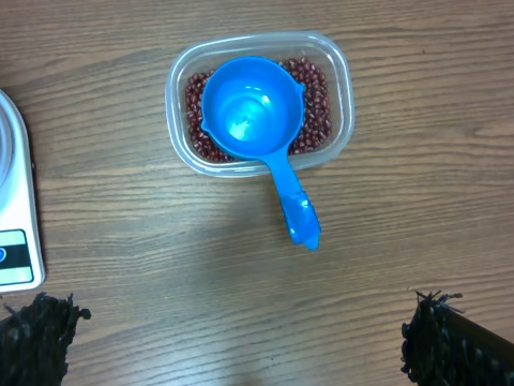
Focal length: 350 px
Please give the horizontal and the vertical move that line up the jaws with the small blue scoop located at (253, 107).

Right 7 mm / up 4 mm

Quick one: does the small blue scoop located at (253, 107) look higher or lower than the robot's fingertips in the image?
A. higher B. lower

A. higher

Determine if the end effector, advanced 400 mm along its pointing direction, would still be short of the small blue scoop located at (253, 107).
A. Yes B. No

B. No

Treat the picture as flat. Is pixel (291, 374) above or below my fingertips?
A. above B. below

B. below

